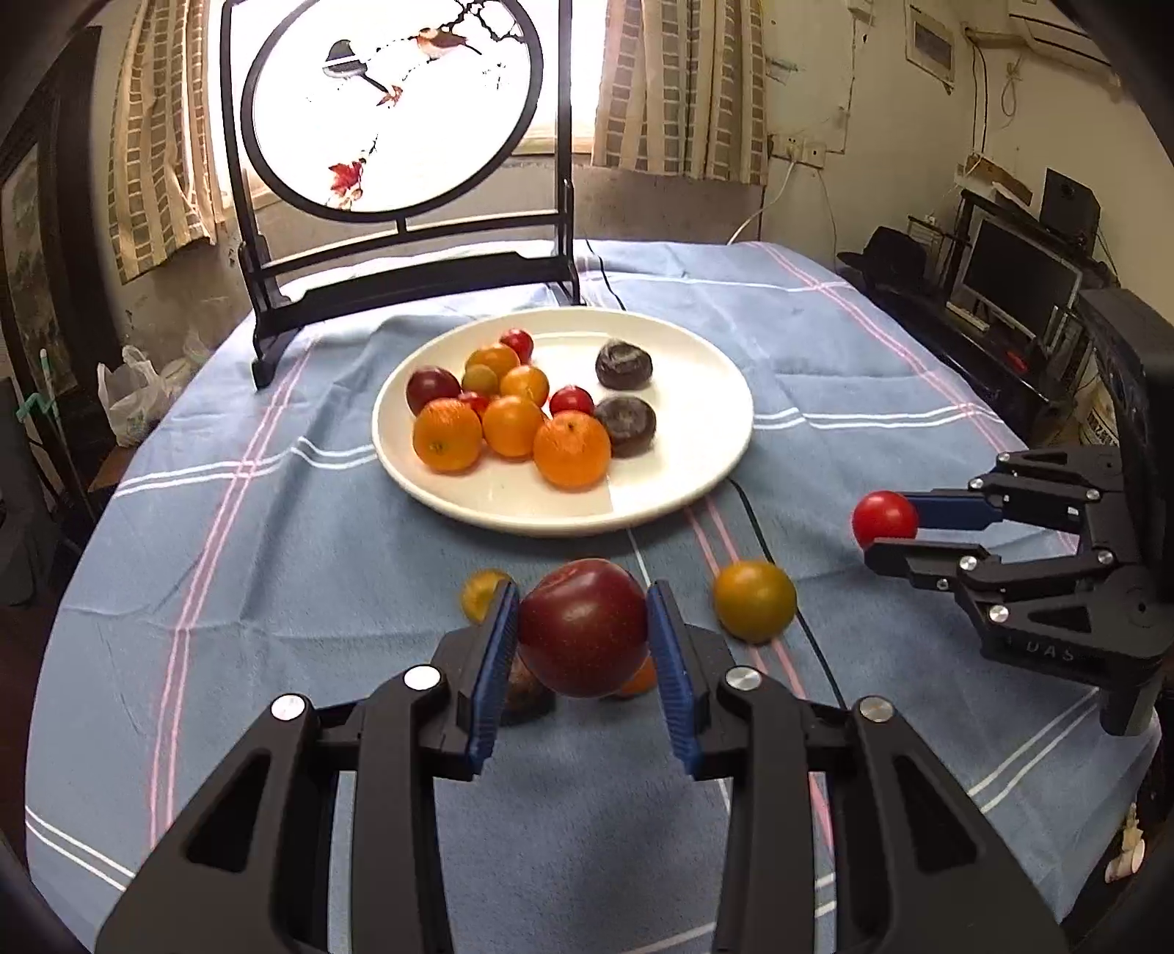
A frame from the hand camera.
Measure the width of the bright orange mandarin near column 572, row 445 from the image. [centimetres] Tell me briefly. About 4.3 centimetres.
If you measured from the camera, would the bright orange mandarin near column 572, row 445 or the white plate near column 698, row 395 be closer? Tell me briefly. That would be the bright orange mandarin.
